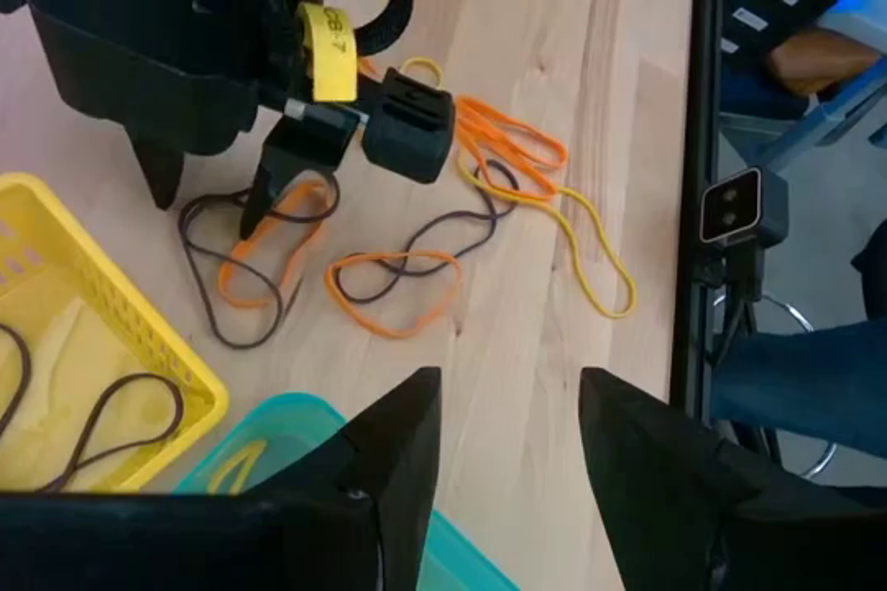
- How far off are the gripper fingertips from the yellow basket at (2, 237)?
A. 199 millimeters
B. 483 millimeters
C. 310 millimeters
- A
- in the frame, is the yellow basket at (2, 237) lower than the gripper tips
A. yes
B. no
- B
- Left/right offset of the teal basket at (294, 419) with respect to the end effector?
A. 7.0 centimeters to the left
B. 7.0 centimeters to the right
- A
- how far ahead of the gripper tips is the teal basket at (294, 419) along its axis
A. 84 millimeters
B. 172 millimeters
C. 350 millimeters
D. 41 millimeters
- A
